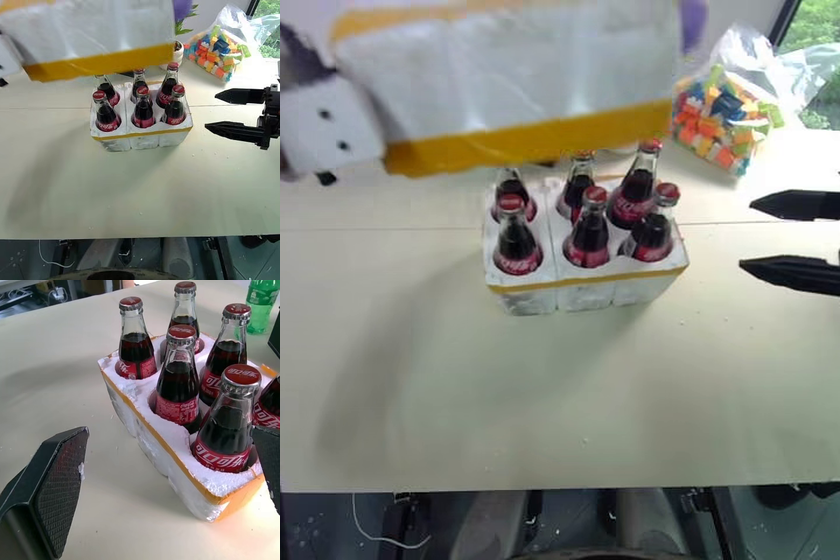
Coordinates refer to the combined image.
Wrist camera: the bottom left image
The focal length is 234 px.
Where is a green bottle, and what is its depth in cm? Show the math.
Location: (263, 303)
Edges: (246, 302), (272, 308)
Span in the image = √((272 - 246)² + (308 - 302)²) = 27 px
Actual span ≈ 5.6 cm
Depth = focal length × actual span / span in the image = 234 × 5.6 / 27 = 48.5 cm
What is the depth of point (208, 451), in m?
0.21
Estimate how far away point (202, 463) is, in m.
0.22
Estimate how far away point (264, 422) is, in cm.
23.8
